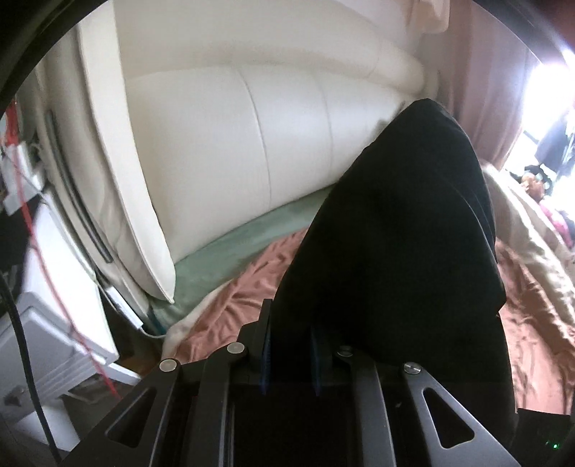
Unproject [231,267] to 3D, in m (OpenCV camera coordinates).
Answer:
(-0.124, 0.039, 0.471)

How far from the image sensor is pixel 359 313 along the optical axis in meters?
0.089

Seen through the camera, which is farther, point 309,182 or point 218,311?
point 309,182

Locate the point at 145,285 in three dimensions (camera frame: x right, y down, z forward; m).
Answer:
(-0.268, 0.068, 0.346)

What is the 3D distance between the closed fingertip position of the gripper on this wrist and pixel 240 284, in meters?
0.308

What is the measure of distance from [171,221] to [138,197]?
9.2cm

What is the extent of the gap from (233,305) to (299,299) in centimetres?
33.6

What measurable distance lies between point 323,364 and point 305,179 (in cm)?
52.0

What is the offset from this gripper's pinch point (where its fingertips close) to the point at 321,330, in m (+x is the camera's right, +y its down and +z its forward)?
(0.014, 0.000, -0.040)

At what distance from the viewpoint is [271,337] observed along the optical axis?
9.1 cm

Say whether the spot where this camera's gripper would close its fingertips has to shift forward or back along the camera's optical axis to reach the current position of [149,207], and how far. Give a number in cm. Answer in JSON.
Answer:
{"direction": "forward", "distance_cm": 18.4}

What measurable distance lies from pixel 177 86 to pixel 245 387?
0.410 metres

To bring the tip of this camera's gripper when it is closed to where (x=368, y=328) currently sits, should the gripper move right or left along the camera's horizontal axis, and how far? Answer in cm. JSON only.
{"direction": "right", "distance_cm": 3.5}

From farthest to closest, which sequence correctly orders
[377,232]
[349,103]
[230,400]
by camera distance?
1. [349,103]
2. [377,232]
3. [230,400]

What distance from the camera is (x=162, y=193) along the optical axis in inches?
12.91

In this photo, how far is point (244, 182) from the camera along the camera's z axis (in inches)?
16.72

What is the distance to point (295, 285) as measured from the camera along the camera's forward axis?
9.3 centimetres

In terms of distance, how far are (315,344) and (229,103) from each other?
0.398 meters

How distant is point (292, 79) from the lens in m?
0.372

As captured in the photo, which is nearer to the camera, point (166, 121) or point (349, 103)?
point (166, 121)

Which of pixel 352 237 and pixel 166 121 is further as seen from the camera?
pixel 166 121

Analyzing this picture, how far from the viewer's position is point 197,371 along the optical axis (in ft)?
0.230

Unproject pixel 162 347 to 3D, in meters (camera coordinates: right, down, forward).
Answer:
(-0.254, 0.197, 0.359)

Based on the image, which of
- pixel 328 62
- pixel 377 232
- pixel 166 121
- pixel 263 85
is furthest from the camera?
pixel 328 62

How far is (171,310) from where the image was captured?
382 millimetres

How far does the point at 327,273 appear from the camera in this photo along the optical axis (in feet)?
0.297

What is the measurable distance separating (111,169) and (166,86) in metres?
0.170
